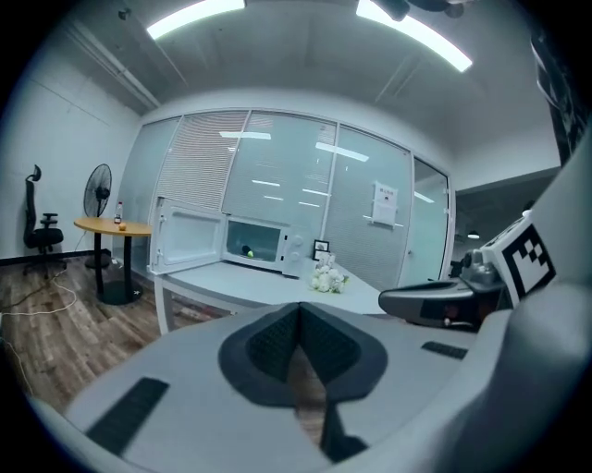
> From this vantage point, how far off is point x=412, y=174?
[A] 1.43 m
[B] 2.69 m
A
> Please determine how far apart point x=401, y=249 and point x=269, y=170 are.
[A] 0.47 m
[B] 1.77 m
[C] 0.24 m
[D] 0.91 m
B
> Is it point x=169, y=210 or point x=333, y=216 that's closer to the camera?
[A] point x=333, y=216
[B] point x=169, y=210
B
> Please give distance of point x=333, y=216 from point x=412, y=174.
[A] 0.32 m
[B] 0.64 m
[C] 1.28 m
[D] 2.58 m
C
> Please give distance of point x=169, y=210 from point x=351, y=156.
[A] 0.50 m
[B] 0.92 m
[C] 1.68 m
C
